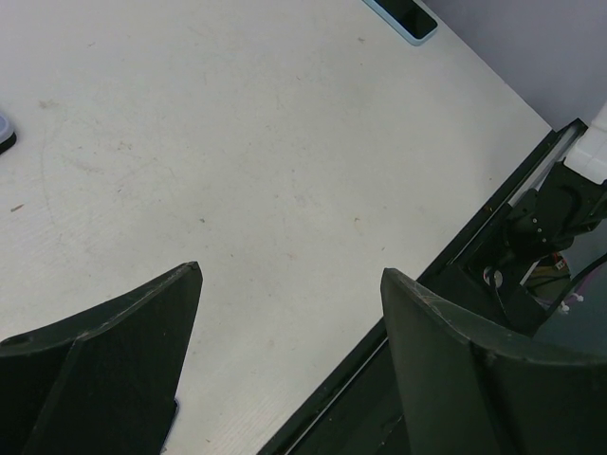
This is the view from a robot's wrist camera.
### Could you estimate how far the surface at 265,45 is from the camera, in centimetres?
53.3 centimetres

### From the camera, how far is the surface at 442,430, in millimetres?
84 millimetres

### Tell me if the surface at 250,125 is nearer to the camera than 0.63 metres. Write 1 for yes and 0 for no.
1

